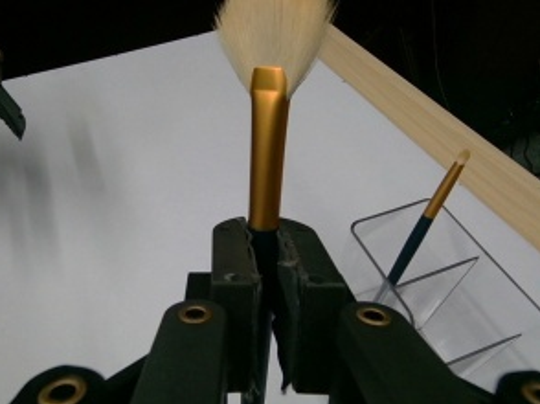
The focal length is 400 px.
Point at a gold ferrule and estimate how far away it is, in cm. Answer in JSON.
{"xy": [270, 83], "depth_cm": 8.3}
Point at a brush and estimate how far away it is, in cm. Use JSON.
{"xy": [270, 30], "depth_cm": 8.3}
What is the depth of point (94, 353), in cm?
29.6
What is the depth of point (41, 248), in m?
0.361
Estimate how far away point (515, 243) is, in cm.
34.0
